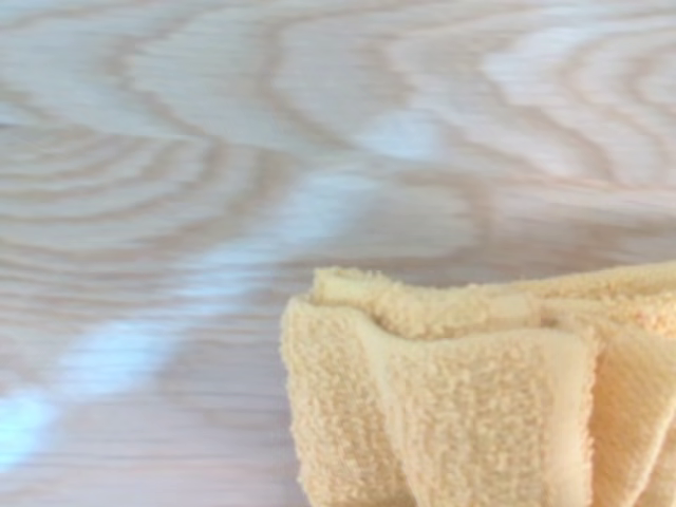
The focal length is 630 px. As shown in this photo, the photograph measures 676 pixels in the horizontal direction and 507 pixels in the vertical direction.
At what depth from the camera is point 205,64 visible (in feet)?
0.566

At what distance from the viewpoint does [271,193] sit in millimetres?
168

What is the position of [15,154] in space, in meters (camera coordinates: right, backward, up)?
(-0.086, -0.167, 0.027)

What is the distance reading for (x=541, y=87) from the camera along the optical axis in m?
0.176

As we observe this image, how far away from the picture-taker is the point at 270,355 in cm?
16.3

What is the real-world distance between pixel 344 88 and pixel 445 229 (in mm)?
47

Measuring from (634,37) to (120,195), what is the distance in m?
0.147

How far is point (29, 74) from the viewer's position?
0.557 ft

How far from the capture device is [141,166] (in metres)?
0.168

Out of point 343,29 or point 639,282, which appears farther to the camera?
point 343,29

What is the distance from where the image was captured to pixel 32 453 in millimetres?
157

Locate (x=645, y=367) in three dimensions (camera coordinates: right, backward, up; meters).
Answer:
(0.059, -0.126, -0.022)

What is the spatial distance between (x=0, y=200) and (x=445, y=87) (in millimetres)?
121

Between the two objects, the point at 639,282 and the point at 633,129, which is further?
the point at 633,129

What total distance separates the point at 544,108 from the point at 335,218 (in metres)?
0.065

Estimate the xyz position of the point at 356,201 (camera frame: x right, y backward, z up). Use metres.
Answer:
(0.003, -0.169, 0.015)

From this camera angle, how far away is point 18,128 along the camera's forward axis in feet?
0.550

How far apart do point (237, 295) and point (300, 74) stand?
0.205ft

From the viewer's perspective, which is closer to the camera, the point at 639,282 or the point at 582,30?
the point at 639,282

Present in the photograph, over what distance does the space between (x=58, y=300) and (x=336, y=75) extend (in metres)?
0.094

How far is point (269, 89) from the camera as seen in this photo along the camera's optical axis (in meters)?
0.172
